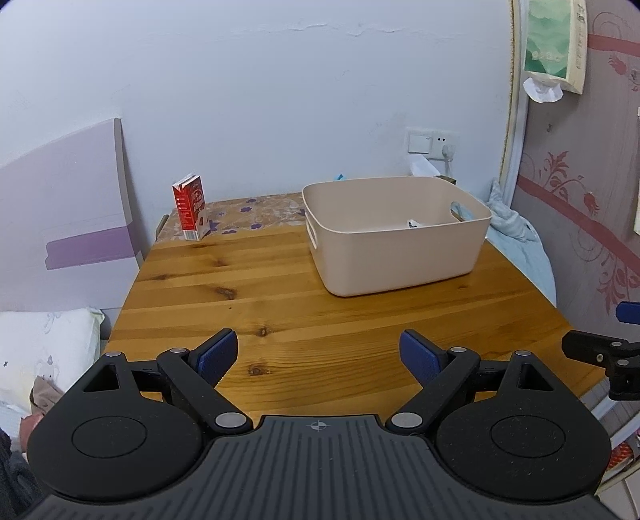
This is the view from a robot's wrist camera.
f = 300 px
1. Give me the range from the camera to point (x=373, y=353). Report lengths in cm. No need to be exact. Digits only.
36
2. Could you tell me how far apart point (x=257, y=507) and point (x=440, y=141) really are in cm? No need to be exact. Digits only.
94
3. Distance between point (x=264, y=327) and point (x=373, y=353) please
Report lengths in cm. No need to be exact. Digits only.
15
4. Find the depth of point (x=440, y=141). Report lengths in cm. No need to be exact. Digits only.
79
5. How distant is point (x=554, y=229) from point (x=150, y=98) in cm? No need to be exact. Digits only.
121
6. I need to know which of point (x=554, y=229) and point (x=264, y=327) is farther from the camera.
point (x=554, y=229)
